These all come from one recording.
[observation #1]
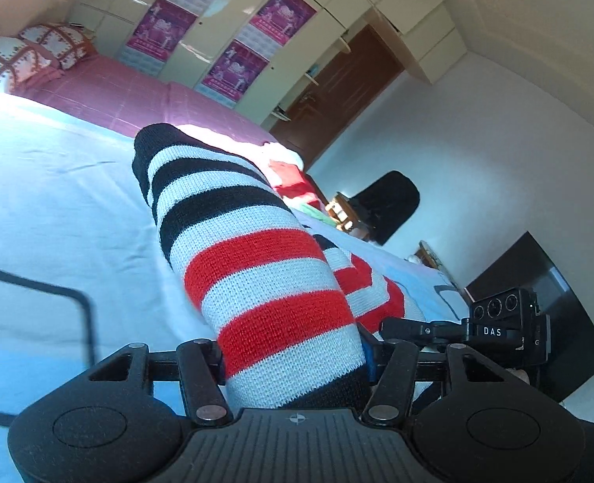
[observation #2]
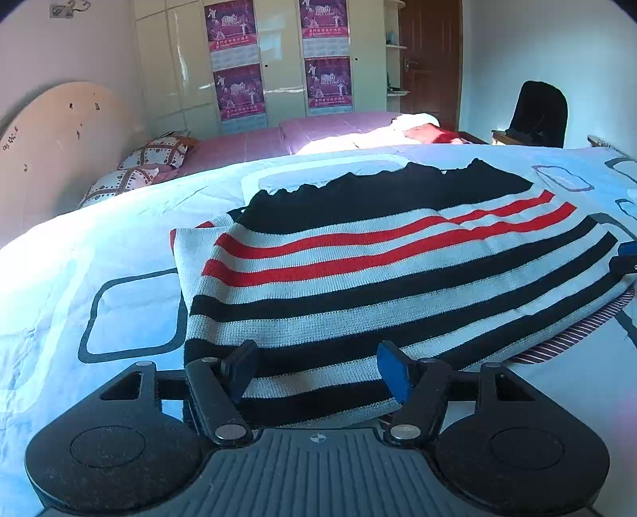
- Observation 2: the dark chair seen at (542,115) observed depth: 1.8 m
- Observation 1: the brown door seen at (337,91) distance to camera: 3.2 m
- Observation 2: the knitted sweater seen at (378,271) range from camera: 0.2 m
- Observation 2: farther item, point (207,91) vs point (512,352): point (207,91)
